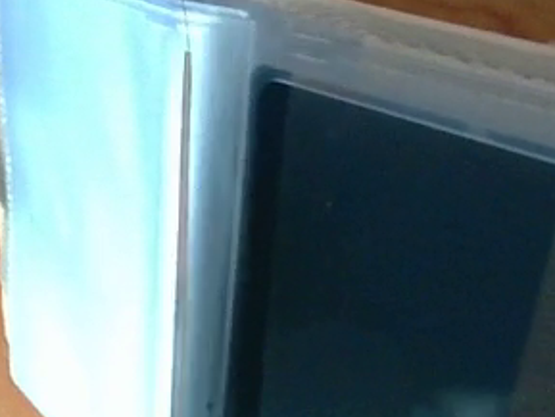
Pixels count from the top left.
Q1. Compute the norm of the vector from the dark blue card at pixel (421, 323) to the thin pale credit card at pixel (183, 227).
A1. 3.8 cm.

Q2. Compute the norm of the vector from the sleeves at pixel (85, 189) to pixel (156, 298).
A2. 2.4 cm.

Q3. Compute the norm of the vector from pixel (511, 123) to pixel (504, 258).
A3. 1.4 cm.

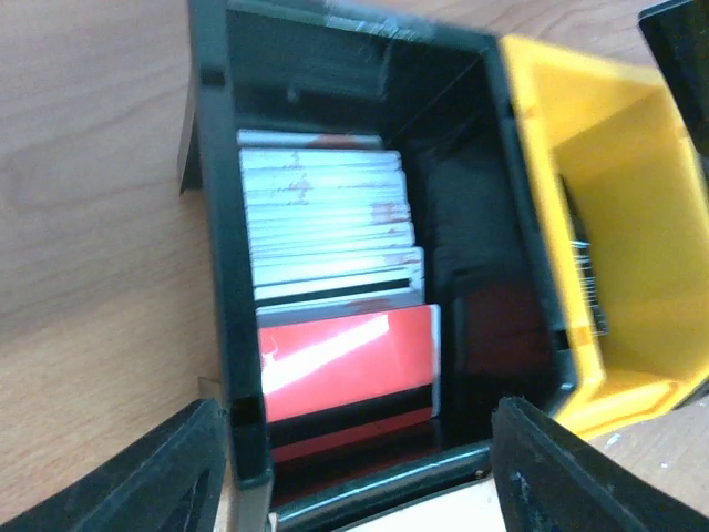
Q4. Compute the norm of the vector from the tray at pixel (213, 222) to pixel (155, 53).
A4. 13.0 cm.

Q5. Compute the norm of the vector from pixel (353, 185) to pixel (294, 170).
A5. 2.8 cm.

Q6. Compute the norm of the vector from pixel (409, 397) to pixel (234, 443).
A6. 10.3 cm.

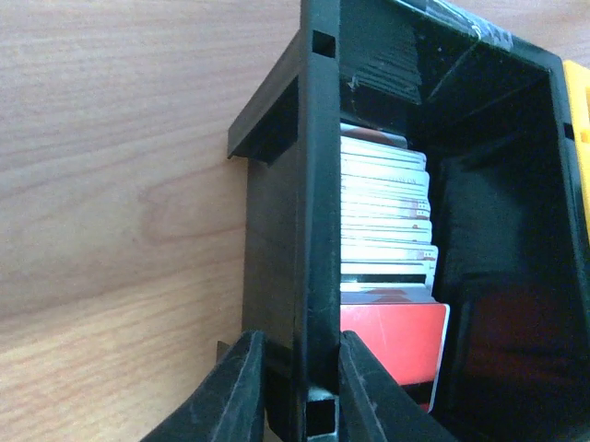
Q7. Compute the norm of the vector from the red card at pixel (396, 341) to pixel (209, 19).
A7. 16.5 cm.

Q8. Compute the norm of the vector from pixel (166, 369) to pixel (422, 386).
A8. 10.2 cm.

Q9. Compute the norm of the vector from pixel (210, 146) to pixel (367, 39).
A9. 7.6 cm.

